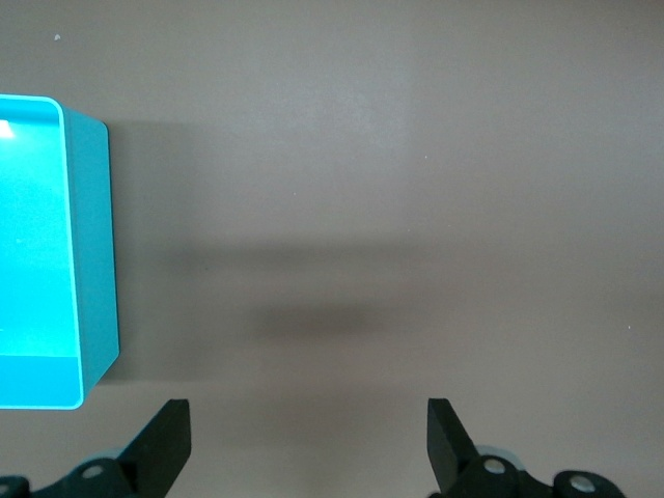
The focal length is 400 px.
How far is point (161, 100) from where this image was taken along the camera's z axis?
46.0cm

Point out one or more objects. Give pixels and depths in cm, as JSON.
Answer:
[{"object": "teal tray", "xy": [93, 259], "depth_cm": 44.3}]

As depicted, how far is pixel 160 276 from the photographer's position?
505mm

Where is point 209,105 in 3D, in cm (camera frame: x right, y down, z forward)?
(-14.6, -17.2, 46.4)

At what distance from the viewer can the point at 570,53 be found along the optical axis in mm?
470

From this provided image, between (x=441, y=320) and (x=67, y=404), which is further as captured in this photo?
(x=441, y=320)

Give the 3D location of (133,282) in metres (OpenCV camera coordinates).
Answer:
(-0.255, 0.037, 0.505)

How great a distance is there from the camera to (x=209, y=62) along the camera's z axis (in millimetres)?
454

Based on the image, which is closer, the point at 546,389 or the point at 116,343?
the point at 116,343

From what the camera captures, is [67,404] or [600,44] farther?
[600,44]

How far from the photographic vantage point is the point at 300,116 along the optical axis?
18.55 inches

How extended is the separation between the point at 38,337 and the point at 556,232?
68.4 cm

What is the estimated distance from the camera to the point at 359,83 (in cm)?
46.6

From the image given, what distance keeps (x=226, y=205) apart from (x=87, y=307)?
0.19m

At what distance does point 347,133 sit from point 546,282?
32.6 cm

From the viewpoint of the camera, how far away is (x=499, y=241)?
1.690ft

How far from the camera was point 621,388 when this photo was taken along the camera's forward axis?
0.57 metres

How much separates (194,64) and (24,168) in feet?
0.78
